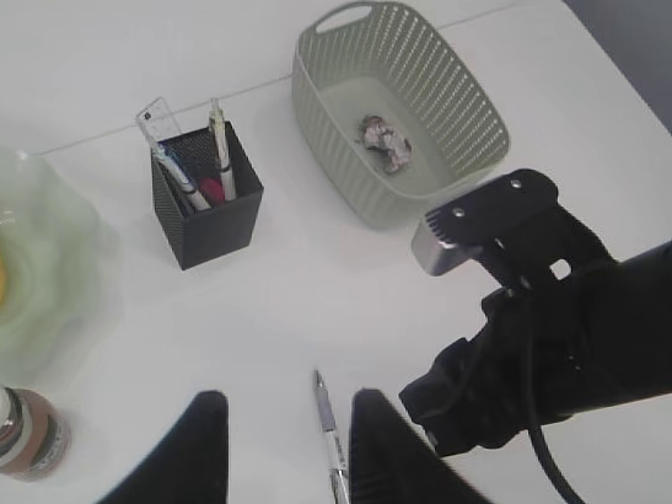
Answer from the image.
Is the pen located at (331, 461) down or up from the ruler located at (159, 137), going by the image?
Down
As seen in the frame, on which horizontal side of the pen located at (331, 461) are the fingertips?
Left
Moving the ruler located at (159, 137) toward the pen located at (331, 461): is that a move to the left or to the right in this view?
Right
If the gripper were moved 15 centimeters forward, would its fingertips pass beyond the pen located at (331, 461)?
No
